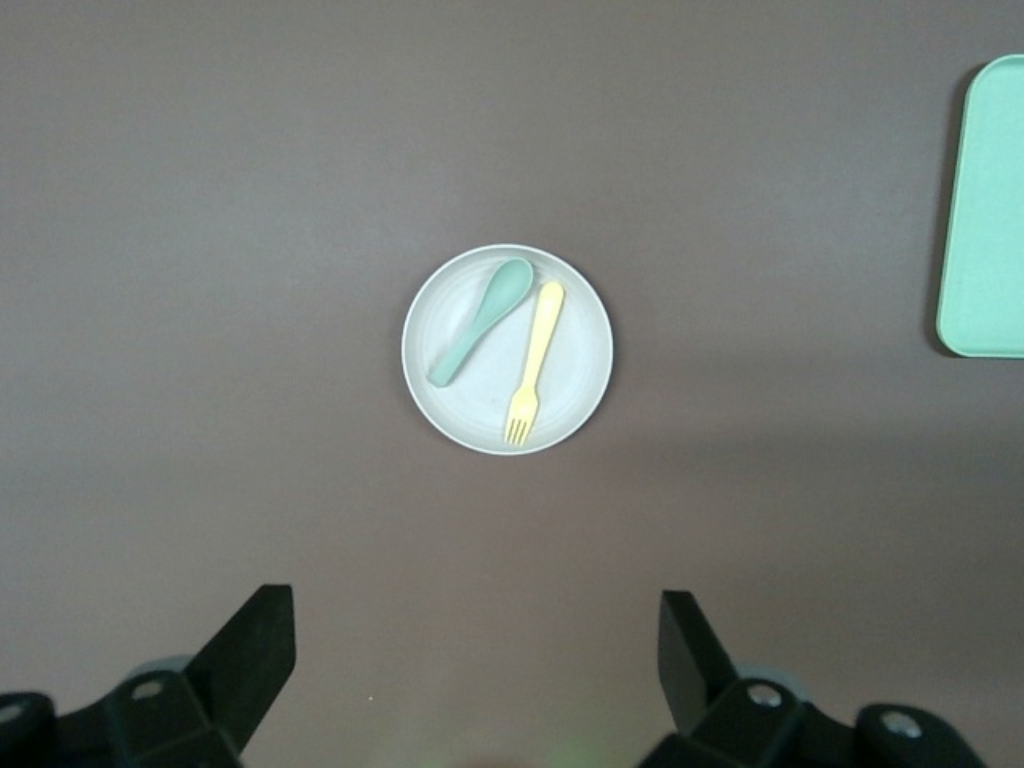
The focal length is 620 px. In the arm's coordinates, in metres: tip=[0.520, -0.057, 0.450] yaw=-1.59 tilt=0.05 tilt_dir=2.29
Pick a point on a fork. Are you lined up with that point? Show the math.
Fork: at (524, 404)
Spot straight below the gripper: (524, 399)
Gap right in the image ≈ 0.000 m
Gap up in the image ≈ -0.005 m
Image right, in the arm's axes = (cos(yaw), sin(yaw)) = (cos(-1.59), sin(-1.59)) = (-0.019, -1.000)
Image up, in the arm's axes = (-sin(yaw), cos(yaw)) = (1.000, -0.019)
Move = gap right × image right + gap up × image up = 0.000 × (-0.019, -1.000) + (-0.005) × (1.000, -0.019) = (-0.005, 0.000) m
Target = tip + move = (0.520, -0.057) + (-0.005, 0.000) = (0.515, -0.057) m
Length of the move = √((-0.005)² + 0.000²) = 0.005 m
Lined up (within 0.02 m)? 0.005 < 0.02, so yes
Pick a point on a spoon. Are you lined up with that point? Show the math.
Spoon: at (509, 284)
Spot straight below the gripper: (524, 399)
Gap right in the image ≈ -0.011 m
Gap up in the image ≈ 0.110 m
Image right, in the arm's axes = (cos(yaw), sin(yaw)) = (cos(-1.59), sin(-1.59)) = (-0.019, -1.000)
Image up, in the arm's axes = (-sin(yaw), cos(yaw)) = (1.000, -0.019)
Move = gap right × image right + gap up × image up = -0.011 × (-0.019, -1.000) + 0.110 × (1.000, -0.019) = (0.110, 0.009) m
Target = tip + move = (0.520, -0.057) + (0.110, 0.009) = (0.630, -0.048) m
Length of the move = √(0.110² + 0.009²) = 0.110 m
Lined up (within 0.02 m)? 0.110 ≥ 0.02, so no
